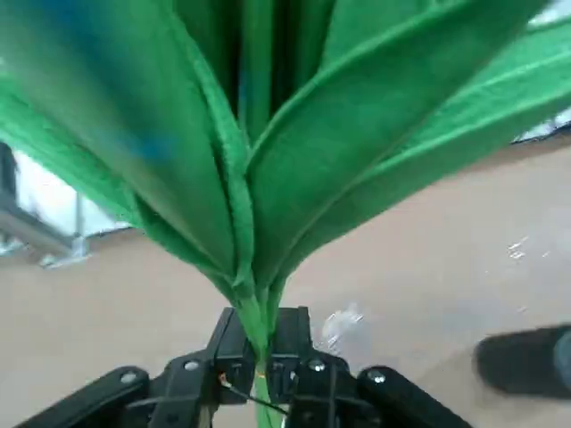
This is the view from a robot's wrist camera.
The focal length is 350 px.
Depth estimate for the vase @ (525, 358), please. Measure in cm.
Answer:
46.0 centimeters
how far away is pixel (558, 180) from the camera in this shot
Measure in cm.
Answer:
74.8 centimeters
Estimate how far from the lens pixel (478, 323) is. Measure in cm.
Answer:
62.3 centimeters
